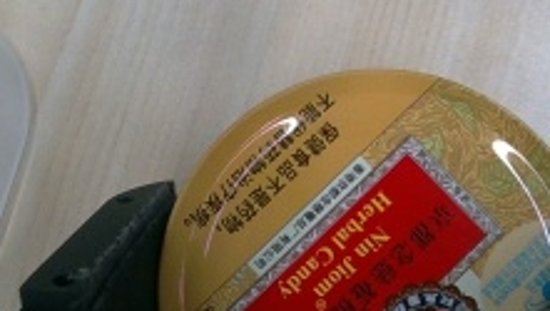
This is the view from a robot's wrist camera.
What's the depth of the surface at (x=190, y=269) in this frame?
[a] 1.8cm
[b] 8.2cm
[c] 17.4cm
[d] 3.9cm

b

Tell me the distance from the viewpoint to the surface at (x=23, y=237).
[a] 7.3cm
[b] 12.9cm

b

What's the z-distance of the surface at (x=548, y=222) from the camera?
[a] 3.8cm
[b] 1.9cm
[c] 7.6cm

c

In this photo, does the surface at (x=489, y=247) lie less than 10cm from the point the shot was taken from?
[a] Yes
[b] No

a

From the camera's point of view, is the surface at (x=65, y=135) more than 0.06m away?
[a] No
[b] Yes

b

